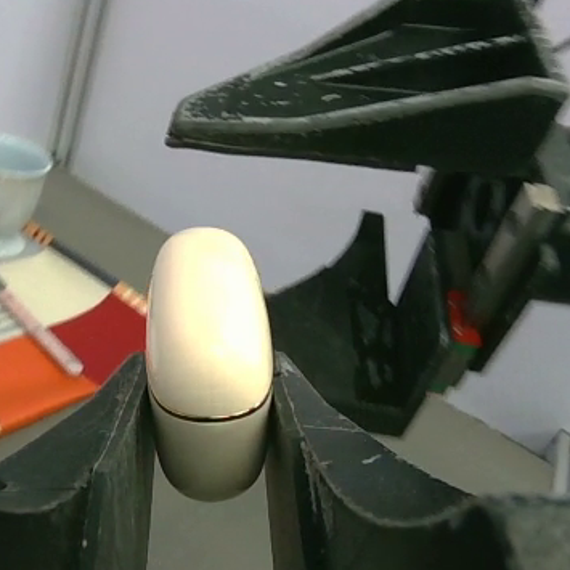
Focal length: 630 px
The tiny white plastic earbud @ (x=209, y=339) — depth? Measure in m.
0.104
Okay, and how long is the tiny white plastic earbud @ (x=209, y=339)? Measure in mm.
52
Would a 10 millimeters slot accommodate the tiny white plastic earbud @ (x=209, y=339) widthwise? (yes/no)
No.
